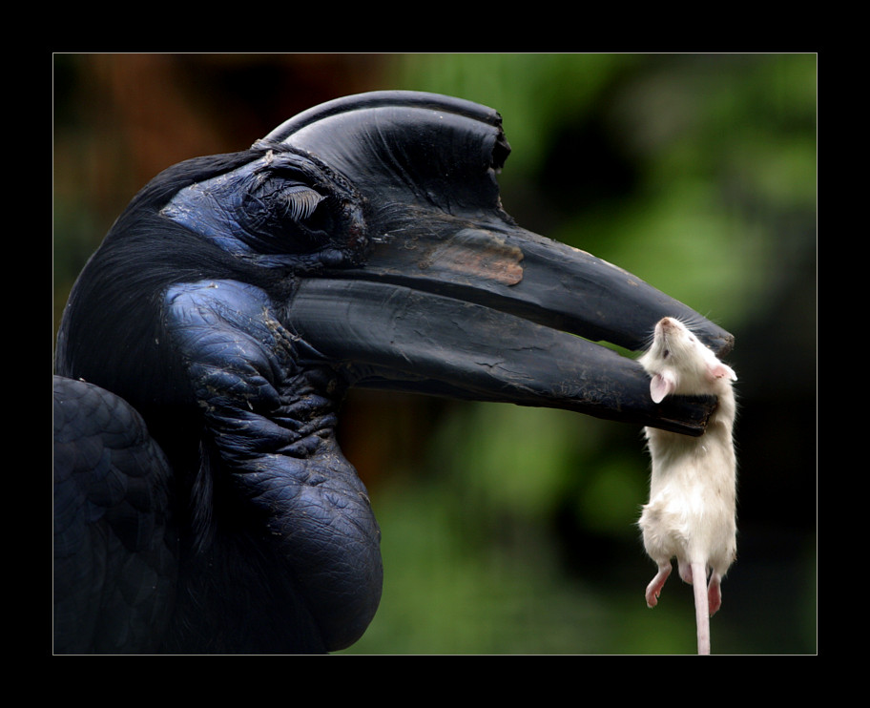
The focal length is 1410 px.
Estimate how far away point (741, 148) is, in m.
0.813
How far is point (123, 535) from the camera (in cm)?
52.8
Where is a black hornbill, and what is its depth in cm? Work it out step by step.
Pixel: (283, 354)
Edges: (54, 573), (507, 154)
Size in the image = sqrt((507 - 54)^2 + (573 - 154)^2) = 617 px
Physical size ≈ 23.9 cm
Distance from the camera = focal length * physical size / size in the image = 1410 * 23.9 / 617 = 54.6 cm
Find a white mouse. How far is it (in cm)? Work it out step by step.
Pixel: (690, 474)
Edges: (681, 322), (698, 652)
Size in the image = sqrt((698 - 681)^2 + (652 - 322)^2) = 330 px
Physical size ≈ 12.6 cm
Distance from the camera = focal length * physical size / size in the image = 1410 * 12.6 / 330 = 53.8 cm
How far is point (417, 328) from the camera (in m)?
0.544
